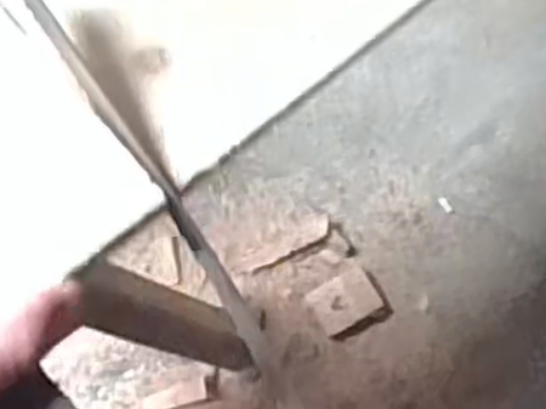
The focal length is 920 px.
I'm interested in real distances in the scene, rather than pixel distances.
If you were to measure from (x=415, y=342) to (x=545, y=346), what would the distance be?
11.9 centimetres

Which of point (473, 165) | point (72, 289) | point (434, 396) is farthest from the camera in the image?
point (473, 165)

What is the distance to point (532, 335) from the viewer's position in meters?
0.820

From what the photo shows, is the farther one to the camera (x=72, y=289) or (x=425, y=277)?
(x=425, y=277)

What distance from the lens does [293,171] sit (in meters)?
0.879

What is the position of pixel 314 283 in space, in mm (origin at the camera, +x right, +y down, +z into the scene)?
(38, 72, 835)

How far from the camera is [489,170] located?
87.7cm

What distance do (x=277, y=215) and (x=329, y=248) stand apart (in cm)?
5.9

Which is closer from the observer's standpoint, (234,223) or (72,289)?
(72,289)

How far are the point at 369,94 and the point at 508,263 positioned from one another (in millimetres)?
212

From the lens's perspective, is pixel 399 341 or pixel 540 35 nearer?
pixel 399 341

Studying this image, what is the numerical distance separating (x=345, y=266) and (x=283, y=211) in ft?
0.256

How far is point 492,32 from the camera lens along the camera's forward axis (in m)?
0.912

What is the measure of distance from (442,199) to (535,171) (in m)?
0.097

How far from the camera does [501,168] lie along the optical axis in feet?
2.876

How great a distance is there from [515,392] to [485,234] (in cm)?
15.1

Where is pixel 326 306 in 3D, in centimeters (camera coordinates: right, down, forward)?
(4.7, 8.9, 80.2)

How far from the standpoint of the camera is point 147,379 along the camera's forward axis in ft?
2.665

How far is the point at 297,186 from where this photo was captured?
87.2 cm

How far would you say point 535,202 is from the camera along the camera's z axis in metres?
0.863

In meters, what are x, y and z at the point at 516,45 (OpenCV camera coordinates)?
(0.245, -0.160, 0.912)

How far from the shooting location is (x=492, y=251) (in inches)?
33.57

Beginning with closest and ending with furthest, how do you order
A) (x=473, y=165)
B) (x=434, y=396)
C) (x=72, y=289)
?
(x=72, y=289)
(x=434, y=396)
(x=473, y=165)
